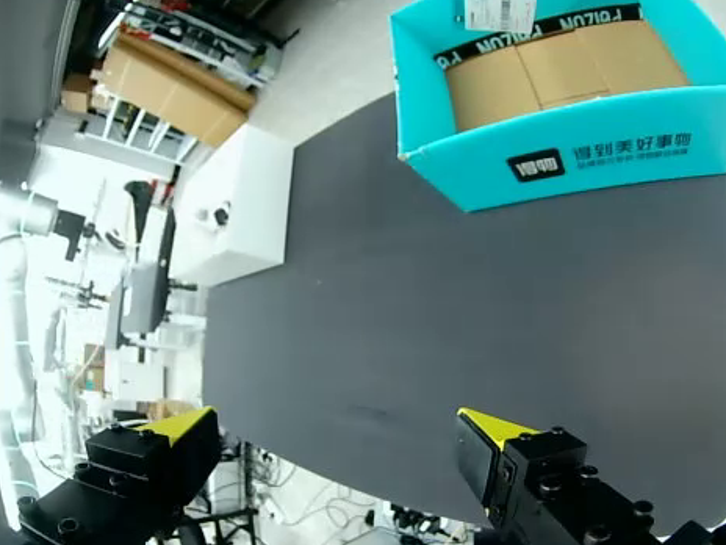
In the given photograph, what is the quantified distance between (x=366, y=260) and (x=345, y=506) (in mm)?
1389

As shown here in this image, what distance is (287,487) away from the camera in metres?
1.594

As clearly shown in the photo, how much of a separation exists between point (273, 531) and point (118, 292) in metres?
2.477

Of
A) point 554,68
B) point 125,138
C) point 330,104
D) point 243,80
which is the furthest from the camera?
point 125,138

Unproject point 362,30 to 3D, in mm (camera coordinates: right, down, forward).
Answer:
(36, -1916, 2114)

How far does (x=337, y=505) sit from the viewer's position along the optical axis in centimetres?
134.9

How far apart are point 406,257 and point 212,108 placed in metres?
3.374

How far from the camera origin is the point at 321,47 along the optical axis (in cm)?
245.6

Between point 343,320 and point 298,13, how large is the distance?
427.9 centimetres

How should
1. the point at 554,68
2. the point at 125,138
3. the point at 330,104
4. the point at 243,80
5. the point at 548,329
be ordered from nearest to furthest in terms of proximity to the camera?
1. the point at 548,329
2. the point at 554,68
3. the point at 330,104
4. the point at 243,80
5. the point at 125,138

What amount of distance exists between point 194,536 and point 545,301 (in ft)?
7.841

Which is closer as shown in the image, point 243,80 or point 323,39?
point 323,39

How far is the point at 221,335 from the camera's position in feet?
2.720

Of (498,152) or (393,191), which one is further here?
(393,191)

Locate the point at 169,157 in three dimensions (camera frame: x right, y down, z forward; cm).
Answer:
(-306.0, -192.3, 446.3)

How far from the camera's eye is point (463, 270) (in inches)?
16.57

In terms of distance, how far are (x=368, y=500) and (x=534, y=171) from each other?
148.1cm

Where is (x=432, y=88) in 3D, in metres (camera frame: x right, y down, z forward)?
(0.105, -0.268, 0.424)

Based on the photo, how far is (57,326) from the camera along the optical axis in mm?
1131

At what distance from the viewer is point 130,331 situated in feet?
5.997

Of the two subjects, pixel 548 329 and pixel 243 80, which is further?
pixel 243 80

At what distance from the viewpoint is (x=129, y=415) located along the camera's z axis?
3378 millimetres

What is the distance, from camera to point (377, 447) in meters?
0.441
